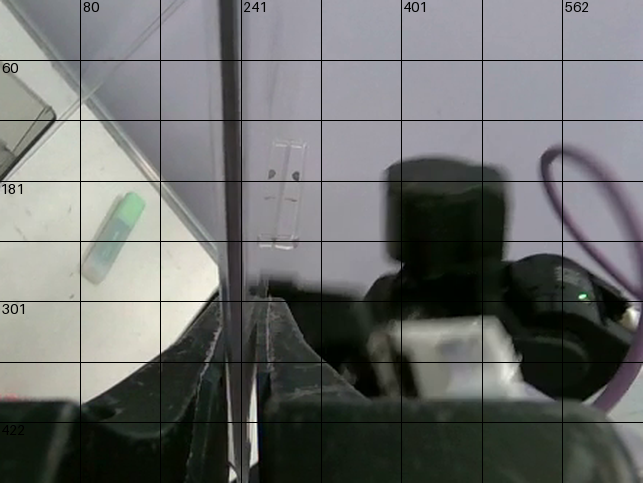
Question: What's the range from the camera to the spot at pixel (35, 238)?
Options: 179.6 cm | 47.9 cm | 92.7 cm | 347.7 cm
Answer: 47.9 cm

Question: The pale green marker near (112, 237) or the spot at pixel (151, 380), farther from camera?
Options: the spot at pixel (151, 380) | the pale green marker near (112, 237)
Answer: the pale green marker near (112, 237)

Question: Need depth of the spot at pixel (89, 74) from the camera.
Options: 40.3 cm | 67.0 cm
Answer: 67.0 cm

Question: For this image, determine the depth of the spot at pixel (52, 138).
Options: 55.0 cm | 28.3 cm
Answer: 55.0 cm

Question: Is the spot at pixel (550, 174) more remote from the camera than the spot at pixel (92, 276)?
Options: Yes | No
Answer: Yes

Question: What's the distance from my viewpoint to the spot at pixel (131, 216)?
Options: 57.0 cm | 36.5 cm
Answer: 57.0 cm

